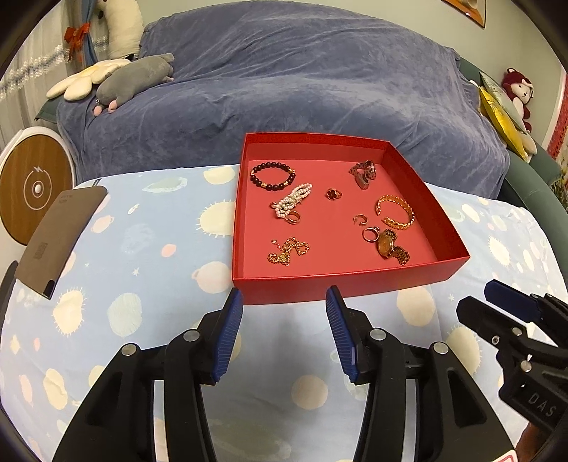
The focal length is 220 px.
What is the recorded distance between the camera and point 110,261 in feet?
0.668

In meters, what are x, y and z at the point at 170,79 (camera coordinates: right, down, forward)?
(-0.595, -0.830, 0.805)

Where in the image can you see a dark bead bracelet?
[272,175]

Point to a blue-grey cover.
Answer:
(302, 82)

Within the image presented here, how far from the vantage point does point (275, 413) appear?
132mm

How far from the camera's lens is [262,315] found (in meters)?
0.186

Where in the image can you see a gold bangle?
[395, 212]

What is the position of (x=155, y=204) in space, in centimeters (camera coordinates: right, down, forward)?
(-18.0, -4.8, 26.5)

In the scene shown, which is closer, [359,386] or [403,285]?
[359,386]

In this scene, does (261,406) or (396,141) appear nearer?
(261,406)

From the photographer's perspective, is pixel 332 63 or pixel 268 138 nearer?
pixel 268 138

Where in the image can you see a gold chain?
(288, 251)

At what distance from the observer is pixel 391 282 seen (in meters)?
0.184

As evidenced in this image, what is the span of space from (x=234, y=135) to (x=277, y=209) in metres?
0.549

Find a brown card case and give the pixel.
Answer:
(59, 235)

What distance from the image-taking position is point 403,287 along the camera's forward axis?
0.202 metres

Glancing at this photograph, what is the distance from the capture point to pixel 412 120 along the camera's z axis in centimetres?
64.2

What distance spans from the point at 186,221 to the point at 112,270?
11.3 centimetres

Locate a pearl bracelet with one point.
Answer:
[293,203]

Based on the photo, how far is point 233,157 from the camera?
719 mm

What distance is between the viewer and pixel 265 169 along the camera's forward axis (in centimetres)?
32.1

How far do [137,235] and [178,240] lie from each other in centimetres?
6.4

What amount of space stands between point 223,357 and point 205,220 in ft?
0.664
